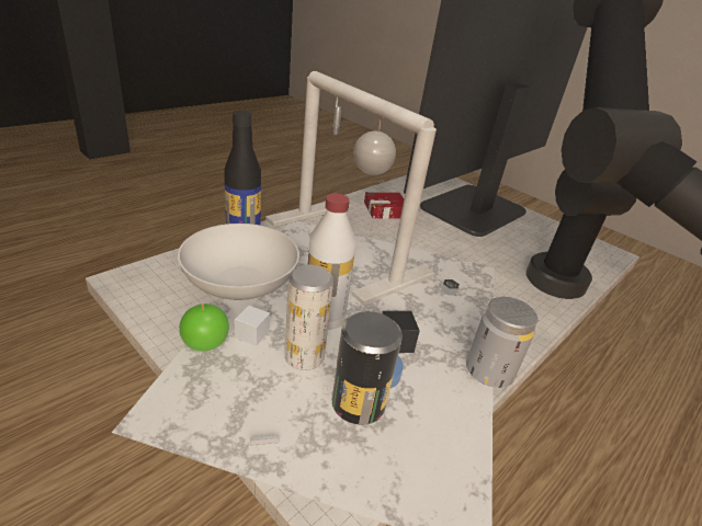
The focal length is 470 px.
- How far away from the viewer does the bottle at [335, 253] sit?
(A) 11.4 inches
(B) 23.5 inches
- B
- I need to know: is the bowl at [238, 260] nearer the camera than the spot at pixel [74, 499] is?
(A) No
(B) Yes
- B
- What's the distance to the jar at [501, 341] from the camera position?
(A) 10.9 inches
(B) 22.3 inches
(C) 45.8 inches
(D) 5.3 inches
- B
